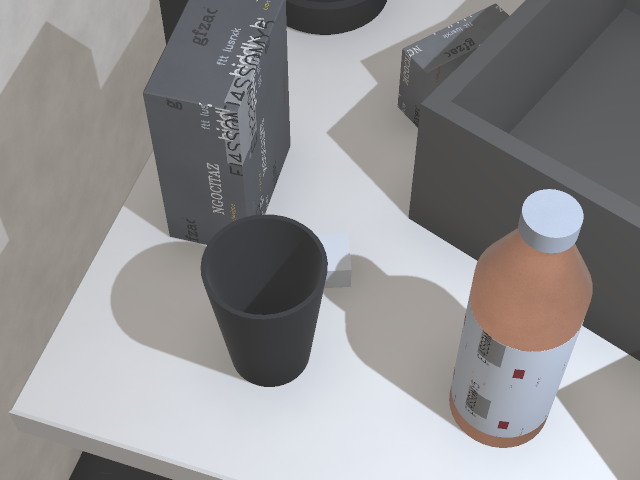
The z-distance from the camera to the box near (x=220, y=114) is sixty-five centimetres.
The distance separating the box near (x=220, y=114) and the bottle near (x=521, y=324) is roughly twenty-two centimetres.
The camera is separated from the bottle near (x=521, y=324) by fifty-seven centimetres.
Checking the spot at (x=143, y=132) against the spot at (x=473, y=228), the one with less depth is the spot at (x=473, y=228).
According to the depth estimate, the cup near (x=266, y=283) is seventy-one centimetres from the camera.
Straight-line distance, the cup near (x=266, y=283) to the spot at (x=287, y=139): fifteen centimetres.
